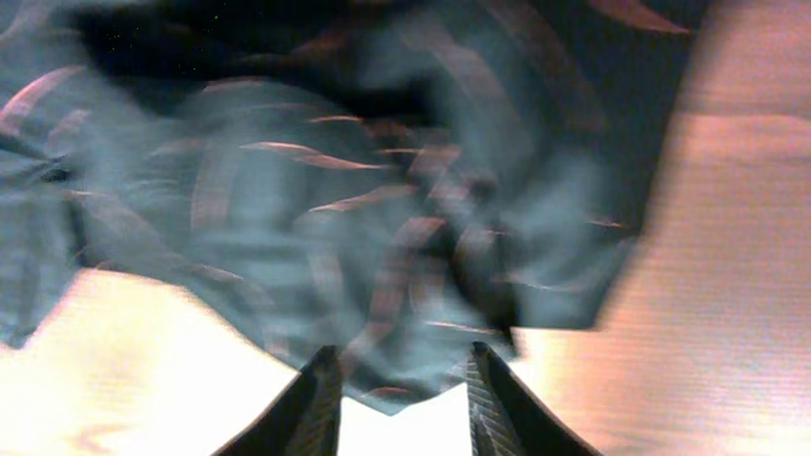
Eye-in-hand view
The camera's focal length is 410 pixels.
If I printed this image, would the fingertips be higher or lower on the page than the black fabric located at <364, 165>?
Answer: lower
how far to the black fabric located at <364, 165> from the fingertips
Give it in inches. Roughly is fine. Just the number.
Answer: 3
